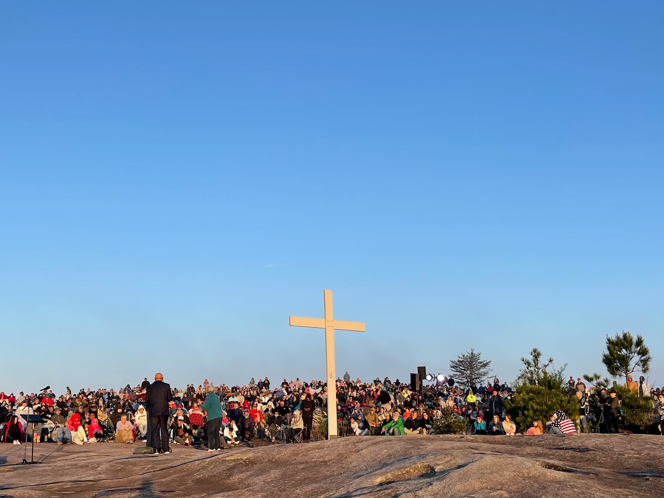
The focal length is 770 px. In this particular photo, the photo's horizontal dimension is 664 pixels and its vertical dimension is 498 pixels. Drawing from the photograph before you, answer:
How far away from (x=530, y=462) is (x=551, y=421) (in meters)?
10.7

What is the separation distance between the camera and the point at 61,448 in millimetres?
20133

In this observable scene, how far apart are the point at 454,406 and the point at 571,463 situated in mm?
19177

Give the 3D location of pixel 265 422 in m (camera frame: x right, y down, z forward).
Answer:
(-2.37, 6.17, 27.09)

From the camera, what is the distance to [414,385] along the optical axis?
39.7 m

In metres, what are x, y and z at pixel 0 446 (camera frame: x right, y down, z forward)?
(-8.83, 5.29, 20.27)

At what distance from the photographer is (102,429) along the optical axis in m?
26.1

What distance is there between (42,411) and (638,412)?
68.2 feet

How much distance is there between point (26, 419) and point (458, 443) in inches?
376

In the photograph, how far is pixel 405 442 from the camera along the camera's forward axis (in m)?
13.4

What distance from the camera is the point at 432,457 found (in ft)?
36.1

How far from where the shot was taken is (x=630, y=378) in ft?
88.7

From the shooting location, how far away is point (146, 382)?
24887mm

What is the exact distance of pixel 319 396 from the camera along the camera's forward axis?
3211 centimetres

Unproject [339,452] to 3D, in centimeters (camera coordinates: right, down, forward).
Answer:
(12, 347, 1299)

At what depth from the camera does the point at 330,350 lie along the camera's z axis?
1854cm

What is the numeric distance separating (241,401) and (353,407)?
5.08m

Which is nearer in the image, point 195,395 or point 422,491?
point 422,491

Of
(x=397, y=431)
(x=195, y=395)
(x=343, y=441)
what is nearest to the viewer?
(x=343, y=441)

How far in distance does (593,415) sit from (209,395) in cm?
1487

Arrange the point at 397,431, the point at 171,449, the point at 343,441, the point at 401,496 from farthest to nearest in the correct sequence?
the point at 397,431 > the point at 171,449 > the point at 343,441 > the point at 401,496

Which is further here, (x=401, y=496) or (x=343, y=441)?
(x=343, y=441)

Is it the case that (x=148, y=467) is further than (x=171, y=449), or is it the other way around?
(x=171, y=449)
